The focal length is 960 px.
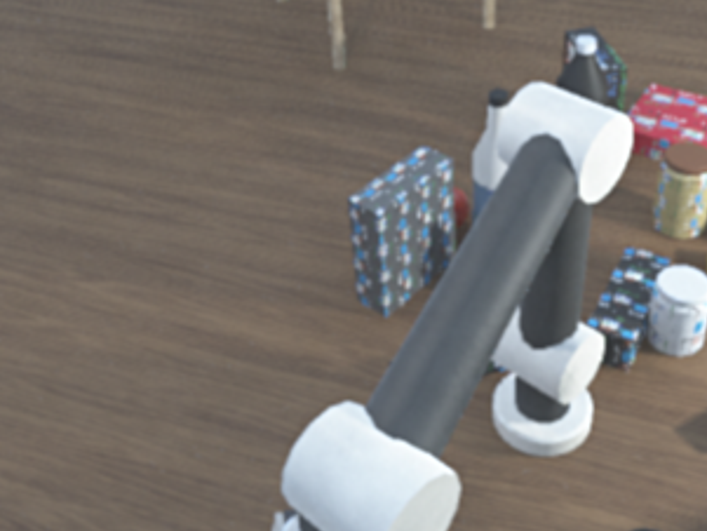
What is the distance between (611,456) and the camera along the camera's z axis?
4.231 feet

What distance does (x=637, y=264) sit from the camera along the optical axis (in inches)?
57.83

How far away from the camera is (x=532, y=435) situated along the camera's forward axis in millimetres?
1282

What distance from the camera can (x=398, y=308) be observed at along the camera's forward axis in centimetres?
152.8

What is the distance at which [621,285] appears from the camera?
143.7cm

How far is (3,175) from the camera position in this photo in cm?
188.6

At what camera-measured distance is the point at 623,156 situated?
1.039 m

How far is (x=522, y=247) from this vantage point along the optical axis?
36.11 inches

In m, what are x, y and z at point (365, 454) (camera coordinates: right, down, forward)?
(0.010, 0.150, 0.780)

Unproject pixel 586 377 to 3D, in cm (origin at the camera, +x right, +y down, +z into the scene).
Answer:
(30.2, 14.4, 124.7)

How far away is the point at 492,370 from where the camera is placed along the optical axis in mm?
1406
